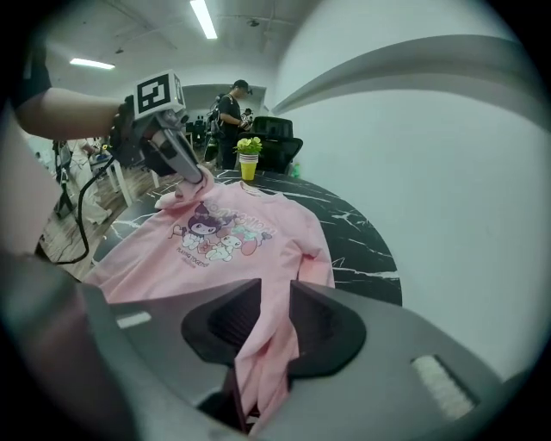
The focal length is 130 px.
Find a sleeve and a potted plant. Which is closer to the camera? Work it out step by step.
Sleeve: pixel (316, 267), depth ~ 19.1 cm
Potted plant: pixel (250, 147), depth ~ 45.8 cm
Compare the depths: 19.1 < 45.8
Closer to the camera: sleeve
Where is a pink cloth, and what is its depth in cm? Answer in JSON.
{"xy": [232, 233], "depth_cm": 26.0}
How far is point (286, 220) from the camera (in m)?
0.279
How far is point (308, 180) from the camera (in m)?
1.416
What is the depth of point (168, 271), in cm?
16.8
